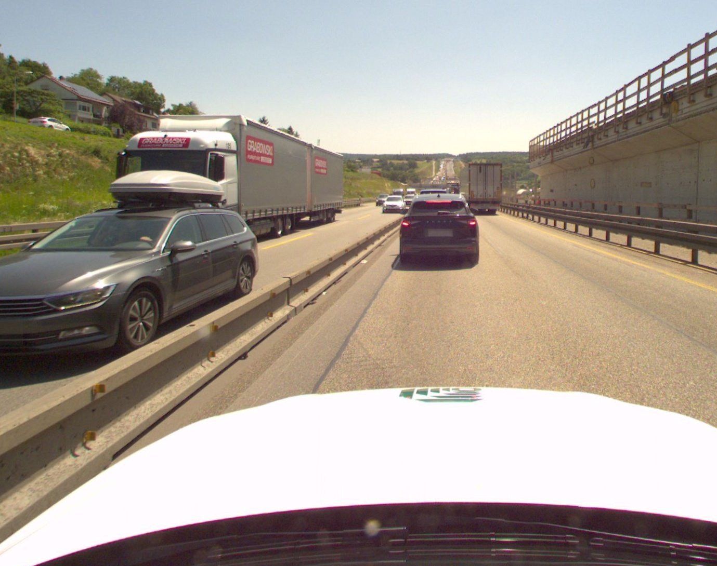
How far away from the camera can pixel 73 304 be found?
5.75 meters

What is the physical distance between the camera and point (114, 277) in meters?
5.79

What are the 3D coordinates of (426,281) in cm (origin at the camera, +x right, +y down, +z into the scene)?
(124, -4, 906)

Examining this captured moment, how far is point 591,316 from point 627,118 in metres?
18.1

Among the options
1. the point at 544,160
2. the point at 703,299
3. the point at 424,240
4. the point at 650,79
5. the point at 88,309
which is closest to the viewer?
the point at 88,309

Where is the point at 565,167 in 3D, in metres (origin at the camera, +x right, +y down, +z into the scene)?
(15.36, -8.30, 34.84)

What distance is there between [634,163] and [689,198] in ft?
19.6

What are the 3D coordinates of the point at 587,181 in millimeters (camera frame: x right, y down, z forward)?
(14901, -6379, 30496)

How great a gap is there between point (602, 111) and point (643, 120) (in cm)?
528

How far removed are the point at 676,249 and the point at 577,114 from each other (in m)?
18.1

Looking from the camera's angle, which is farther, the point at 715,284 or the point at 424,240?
the point at 424,240

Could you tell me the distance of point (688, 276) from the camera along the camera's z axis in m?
8.68

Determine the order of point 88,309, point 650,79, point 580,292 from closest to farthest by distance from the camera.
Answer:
point 88,309
point 580,292
point 650,79

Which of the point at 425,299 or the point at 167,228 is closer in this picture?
the point at 425,299

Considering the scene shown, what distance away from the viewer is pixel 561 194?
3741 cm

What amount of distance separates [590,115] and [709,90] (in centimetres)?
1264

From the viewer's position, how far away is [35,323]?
5.97m

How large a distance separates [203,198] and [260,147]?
982 cm

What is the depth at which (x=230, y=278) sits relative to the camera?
7.78m

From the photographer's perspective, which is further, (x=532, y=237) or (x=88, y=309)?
(x=532, y=237)

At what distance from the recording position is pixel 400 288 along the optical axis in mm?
8673

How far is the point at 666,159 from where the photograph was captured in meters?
19.0

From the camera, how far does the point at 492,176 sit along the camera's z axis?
3719 centimetres
